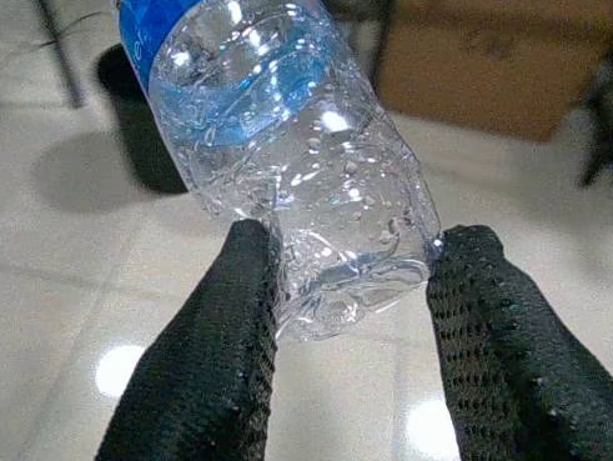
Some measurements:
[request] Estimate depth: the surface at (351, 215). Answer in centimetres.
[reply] I'd estimate 10.6 cm.
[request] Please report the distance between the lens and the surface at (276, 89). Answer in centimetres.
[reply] Its depth is about 11.2 cm.
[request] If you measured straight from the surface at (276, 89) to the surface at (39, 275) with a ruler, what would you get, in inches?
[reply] It's about 38.5 in.
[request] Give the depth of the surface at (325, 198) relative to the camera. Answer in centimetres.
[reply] Roughly 10.7 cm from the viewpoint.
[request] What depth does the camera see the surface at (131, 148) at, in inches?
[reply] It's roughly 39.2 in from the lens.
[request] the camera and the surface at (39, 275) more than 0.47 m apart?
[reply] Yes.
